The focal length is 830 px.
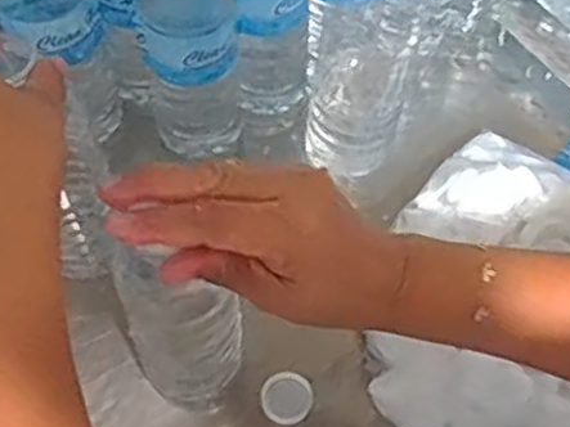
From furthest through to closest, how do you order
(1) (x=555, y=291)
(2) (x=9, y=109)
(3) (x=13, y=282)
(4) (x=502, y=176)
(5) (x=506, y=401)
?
(4) (x=502, y=176) → (5) (x=506, y=401) → (1) (x=555, y=291) → (2) (x=9, y=109) → (3) (x=13, y=282)

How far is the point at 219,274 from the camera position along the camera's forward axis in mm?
368

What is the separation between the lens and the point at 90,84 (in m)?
0.60

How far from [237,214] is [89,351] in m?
0.23

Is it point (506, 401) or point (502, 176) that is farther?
point (502, 176)

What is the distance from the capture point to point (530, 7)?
69.4 centimetres

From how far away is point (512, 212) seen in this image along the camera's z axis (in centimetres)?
55.0

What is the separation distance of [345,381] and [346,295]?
183 mm

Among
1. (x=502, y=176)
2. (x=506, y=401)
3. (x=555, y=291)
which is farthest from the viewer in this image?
(x=502, y=176)

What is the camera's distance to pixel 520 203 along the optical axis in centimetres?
54.9

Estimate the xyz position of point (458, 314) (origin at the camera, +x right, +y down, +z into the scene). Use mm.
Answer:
(82, 48, 397)

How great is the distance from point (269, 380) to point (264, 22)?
0.23 metres

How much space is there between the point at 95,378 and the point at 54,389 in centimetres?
21.4

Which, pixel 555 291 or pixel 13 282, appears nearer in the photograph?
pixel 13 282

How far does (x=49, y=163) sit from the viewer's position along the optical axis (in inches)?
14.01

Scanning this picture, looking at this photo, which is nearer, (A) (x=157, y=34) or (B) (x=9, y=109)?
(B) (x=9, y=109)

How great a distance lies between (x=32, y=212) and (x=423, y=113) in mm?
382

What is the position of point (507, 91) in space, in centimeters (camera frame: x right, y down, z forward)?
(17.7, -9.7, 66.0)

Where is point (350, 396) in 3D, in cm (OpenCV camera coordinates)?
(4.3, 12.0, 55.2)

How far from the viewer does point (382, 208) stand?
2.011ft

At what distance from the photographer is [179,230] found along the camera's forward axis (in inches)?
13.74

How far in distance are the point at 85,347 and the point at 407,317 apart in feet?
0.75

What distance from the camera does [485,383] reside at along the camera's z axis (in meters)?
0.49
